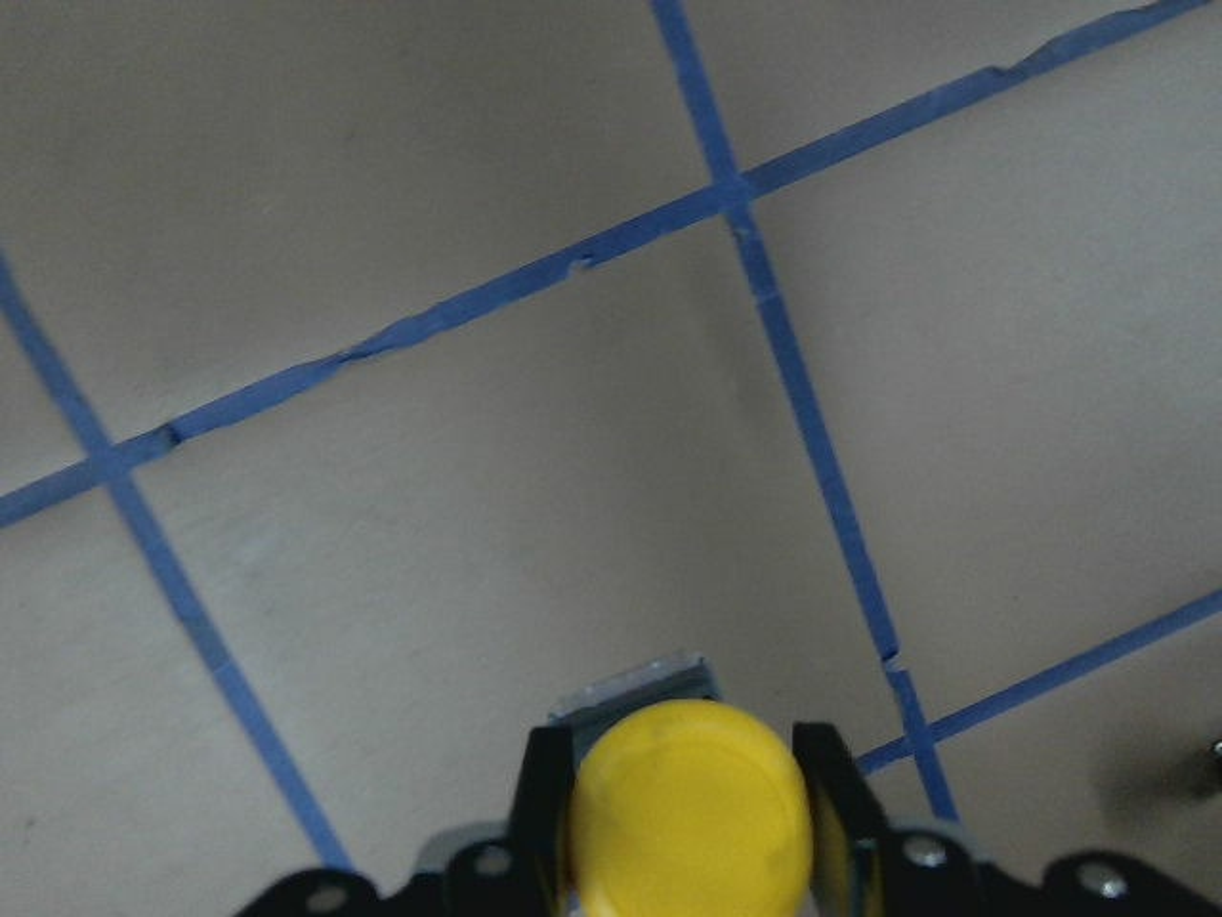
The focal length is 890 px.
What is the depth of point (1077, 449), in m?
0.36
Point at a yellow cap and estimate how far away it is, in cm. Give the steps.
Pixel: (690, 816)
Edge pixels: (571, 809), (806, 809)
Size in the image = 806 - 571 = 235 px
True size ≈ 3.7 cm
Depth = focal length × true size / size in the image = 890 × 3.7 / 235 = 14.0 cm
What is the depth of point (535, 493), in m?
0.33
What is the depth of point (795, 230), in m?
0.32
